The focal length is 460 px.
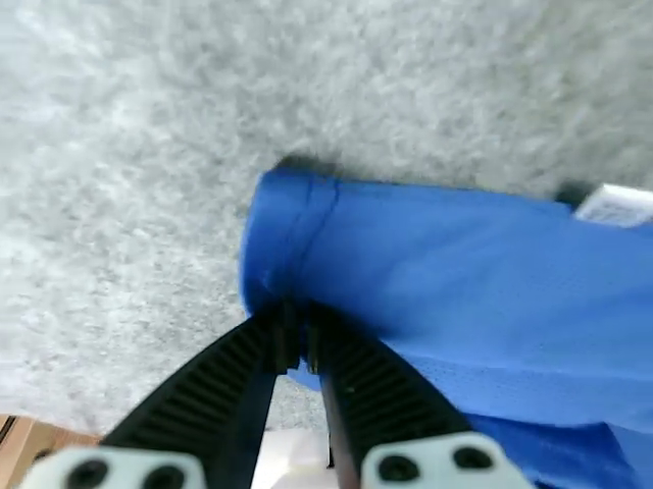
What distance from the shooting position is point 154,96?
94 mm

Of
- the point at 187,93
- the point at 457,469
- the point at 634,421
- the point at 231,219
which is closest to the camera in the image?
the point at 457,469

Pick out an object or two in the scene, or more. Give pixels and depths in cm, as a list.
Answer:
- blue shirt [459,285]: 12.4 cm

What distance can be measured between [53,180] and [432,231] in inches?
3.52

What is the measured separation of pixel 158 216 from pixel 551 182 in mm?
98

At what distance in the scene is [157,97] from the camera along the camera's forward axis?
0.309ft

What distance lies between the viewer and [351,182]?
0.356ft

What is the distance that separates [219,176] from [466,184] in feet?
0.194

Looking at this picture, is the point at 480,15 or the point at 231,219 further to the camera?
the point at 231,219

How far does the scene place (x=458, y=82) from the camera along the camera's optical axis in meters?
0.095

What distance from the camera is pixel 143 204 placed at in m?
0.114

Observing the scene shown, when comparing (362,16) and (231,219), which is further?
(231,219)

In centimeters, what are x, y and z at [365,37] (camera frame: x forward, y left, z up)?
(8.8, -1.0, 3.8)

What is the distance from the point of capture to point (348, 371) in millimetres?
100

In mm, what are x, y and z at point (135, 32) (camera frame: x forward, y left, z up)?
(85, 33, 38)

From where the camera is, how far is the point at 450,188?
110mm

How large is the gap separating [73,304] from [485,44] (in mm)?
129

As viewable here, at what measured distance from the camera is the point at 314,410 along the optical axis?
7.29 inches
